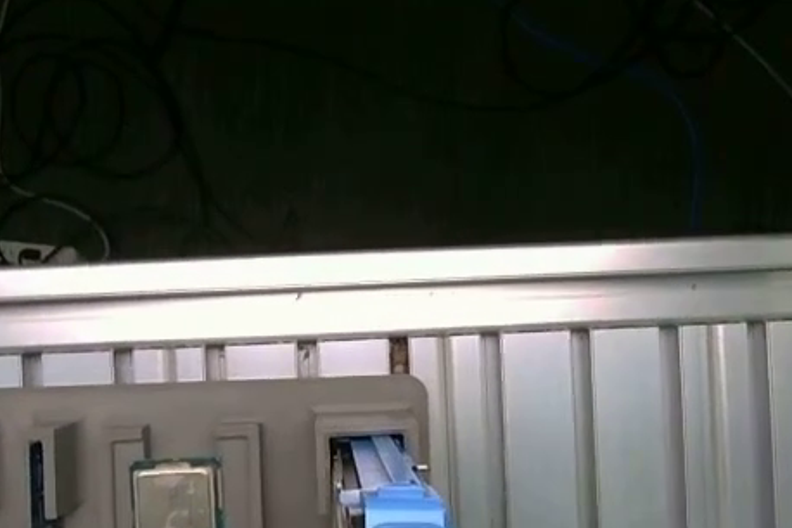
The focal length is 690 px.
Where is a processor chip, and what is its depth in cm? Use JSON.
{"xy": [177, 518], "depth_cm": 27.6}
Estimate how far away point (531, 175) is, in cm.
114.0
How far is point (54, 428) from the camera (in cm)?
26.7
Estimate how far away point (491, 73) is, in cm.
113.9
